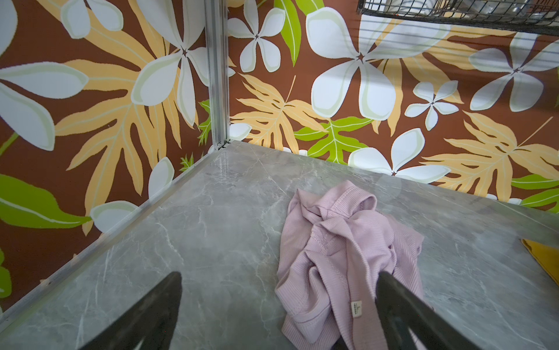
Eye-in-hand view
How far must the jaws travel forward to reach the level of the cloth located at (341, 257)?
Approx. 9.0 centimeters.
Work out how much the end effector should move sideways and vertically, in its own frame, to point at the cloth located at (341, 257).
Move the gripper 7.1 centimeters to the right and 8.5 centimeters down.
